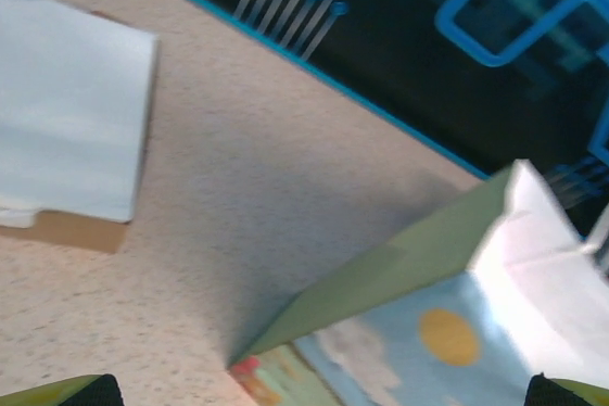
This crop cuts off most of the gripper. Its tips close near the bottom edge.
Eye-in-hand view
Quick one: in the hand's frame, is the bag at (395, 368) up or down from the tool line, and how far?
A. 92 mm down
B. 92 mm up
A.
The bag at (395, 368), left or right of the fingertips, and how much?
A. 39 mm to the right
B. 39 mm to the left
A.
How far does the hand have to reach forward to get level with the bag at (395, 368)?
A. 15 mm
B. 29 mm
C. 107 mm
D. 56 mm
C.
